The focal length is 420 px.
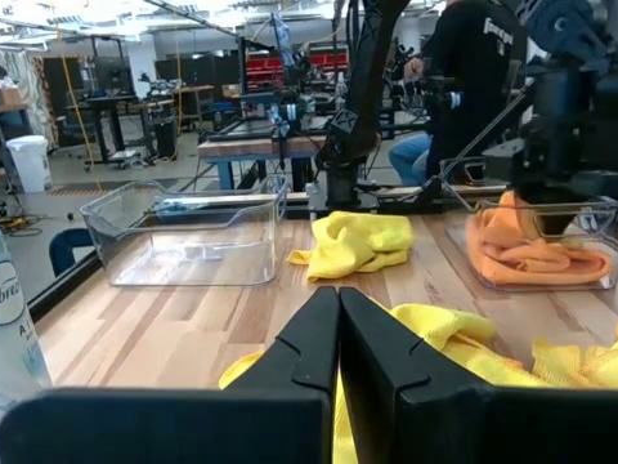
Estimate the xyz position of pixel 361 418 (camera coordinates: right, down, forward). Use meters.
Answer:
(0.010, 0.035, 0.079)

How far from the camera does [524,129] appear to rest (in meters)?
0.474

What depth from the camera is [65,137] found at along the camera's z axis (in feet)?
13.753

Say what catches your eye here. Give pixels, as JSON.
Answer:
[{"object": "clear basket", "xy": [609, 251]}]

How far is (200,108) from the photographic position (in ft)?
15.006

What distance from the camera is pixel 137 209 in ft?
2.195

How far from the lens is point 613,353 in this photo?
289mm

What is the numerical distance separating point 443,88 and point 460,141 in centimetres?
22.4

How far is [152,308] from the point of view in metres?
0.491

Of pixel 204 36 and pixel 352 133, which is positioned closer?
pixel 352 133

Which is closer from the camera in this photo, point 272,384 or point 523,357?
point 272,384

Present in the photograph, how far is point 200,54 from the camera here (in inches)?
173.56

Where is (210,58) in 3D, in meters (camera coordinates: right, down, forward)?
(-1.059, -1.857, 4.458)

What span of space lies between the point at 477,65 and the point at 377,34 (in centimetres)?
119.2

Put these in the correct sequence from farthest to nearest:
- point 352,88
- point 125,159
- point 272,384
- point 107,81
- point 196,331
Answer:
point 125,159, point 107,81, point 352,88, point 196,331, point 272,384

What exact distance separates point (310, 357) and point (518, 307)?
0.446 metres

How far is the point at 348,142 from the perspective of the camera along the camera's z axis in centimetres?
69.8

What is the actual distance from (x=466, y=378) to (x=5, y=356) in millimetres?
302
